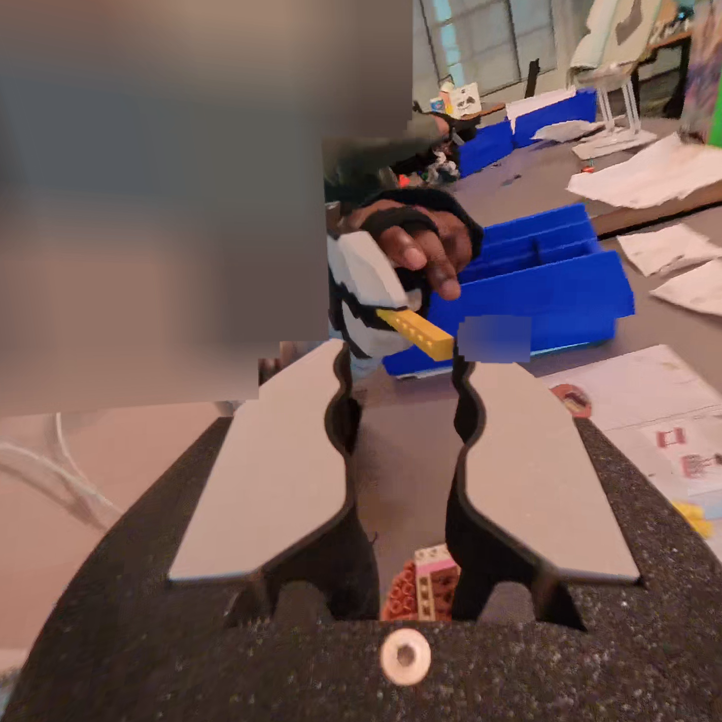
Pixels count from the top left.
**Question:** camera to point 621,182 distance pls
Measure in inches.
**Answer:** 26.4 inches

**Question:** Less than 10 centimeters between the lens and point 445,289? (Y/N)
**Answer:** N

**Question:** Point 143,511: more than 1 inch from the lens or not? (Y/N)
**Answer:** Y

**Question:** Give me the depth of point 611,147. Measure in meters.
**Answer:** 0.961 meters

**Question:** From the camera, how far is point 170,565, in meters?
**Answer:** 0.066 meters

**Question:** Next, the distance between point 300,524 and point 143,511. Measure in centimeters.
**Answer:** 2.8 centimeters

